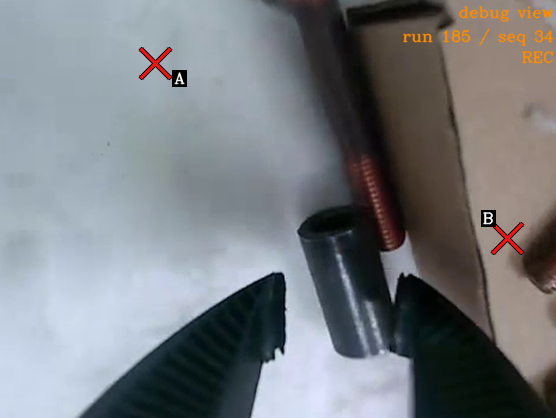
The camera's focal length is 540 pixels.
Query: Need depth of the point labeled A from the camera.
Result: 12 centimetres
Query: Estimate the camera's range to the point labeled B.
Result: 15 centimetres
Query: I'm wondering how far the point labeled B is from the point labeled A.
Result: 10 centimetres
